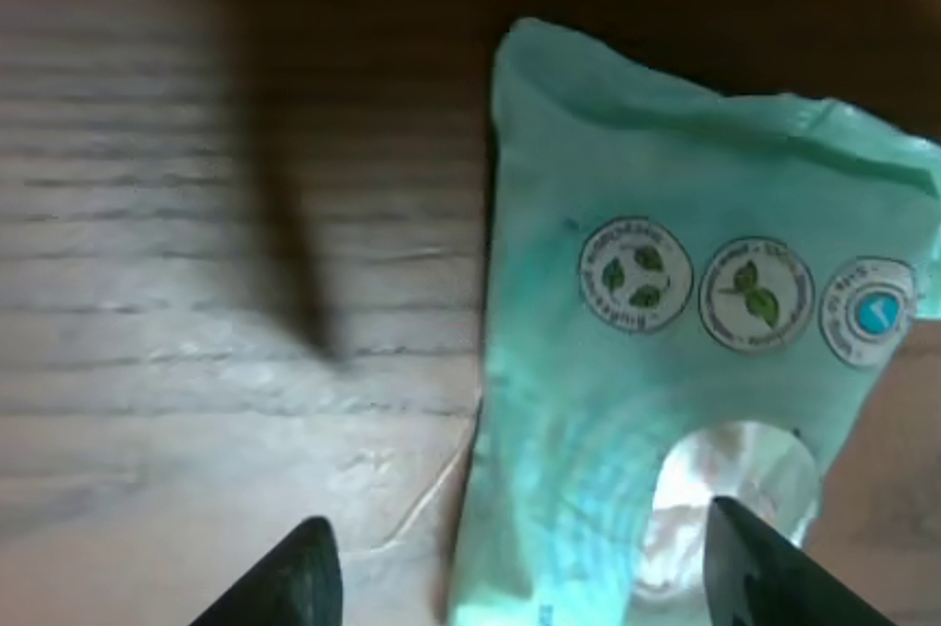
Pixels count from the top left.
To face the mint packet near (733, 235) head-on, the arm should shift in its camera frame up.
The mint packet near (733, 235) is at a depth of 101 mm.
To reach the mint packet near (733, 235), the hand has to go right.
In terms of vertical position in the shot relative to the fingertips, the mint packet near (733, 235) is further up.
